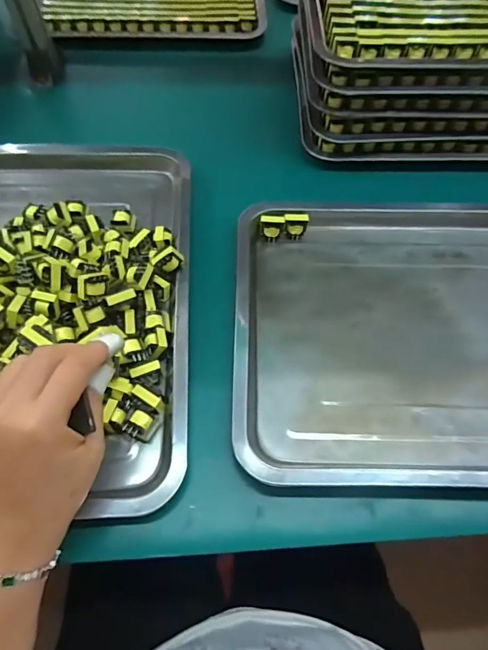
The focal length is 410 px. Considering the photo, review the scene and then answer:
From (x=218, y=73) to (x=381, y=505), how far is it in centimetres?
60.7

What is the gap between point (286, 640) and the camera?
35.4cm

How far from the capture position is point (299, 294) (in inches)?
16.10

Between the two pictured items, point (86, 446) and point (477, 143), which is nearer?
point (86, 446)

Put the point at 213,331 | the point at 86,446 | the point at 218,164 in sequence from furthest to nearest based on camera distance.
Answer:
the point at 218,164, the point at 213,331, the point at 86,446

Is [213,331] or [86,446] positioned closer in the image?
[86,446]

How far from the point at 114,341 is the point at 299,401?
15.8cm

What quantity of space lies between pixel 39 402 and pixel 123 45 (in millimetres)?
610

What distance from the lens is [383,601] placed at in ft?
1.52

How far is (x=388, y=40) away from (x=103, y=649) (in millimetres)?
748

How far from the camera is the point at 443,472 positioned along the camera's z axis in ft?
0.99

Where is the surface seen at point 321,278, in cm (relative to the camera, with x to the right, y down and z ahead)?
(7.8, -4.7, 41.7)

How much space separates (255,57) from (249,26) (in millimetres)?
59

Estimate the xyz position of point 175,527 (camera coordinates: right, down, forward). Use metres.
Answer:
(-0.050, 0.146, 0.299)

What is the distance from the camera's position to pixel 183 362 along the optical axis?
34.4 centimetres

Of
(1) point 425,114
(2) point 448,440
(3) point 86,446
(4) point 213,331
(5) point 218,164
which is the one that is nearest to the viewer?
(3) point 86,446

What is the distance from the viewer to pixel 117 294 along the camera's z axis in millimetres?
355

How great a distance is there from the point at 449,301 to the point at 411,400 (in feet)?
0.40

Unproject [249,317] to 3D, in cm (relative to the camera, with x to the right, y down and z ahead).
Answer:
(0.5, -0.6, 36.9)

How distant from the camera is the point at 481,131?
1.620 feet

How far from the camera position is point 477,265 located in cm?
43.2

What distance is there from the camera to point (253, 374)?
1.166 feet

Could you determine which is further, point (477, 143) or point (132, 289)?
point (477, 143)
